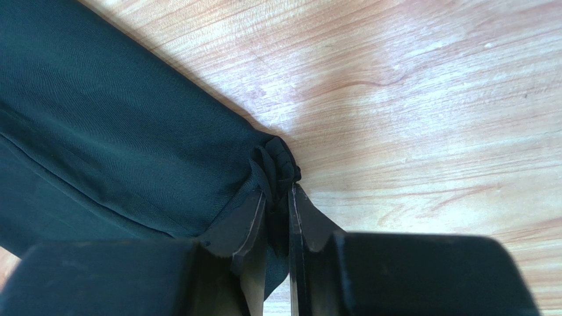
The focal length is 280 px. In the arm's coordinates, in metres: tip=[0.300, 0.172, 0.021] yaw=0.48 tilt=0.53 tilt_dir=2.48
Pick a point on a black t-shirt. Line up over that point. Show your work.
Black t-shirt: at (99, 131)
Spot straight below the gripper: (279, 183)
Error right in the image ≈ -0.107 m
Error up in the image ≈ 0.024 m
Image right, in the arm's axes = (cos(yaw), sin(yaw)) = (cos(0.48), sin(0.48)) = (0.887, 0.462)
Image up, in the arm's axes = (-sin(yaw), cos(yaw)) = (-0.462, 0.887)
Move = error right * image right + error up * image up = -0.107 * (0.887, 0.462) + 0.024 * (-0.462, 0.887) = (-0.106, -0.028) m
New position = tip + move = (0.300, 0.172) + (-0.106, -0.028) = (0.194, 0.144) m
Distance to move = sqrt((-0.106)^2 + (-0.028)^2) = 0.110 m
Lined up before the move (within 0.02 m)? 0.110 >= 0.02, so no
